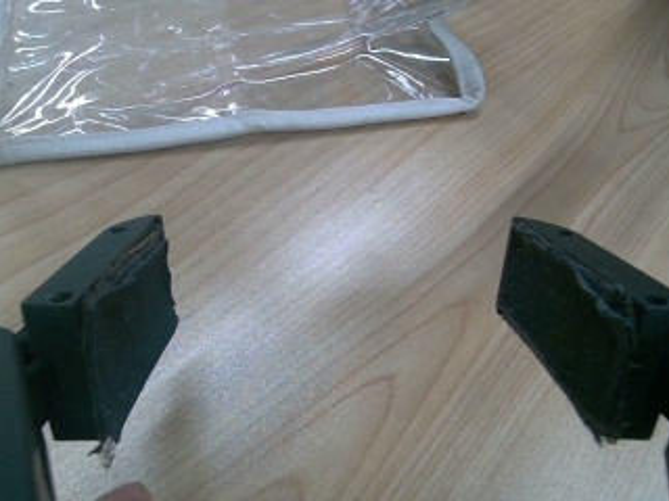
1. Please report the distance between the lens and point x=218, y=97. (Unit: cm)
~18.7 centimetres.
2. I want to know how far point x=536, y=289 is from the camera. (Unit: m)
~0.094 metres.
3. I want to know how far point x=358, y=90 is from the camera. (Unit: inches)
~8.1 inches.
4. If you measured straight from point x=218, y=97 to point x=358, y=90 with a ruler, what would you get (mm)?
~63 millimetres.
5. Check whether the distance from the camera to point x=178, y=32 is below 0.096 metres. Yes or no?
No.
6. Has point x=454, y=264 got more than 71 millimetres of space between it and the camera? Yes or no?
Yes.
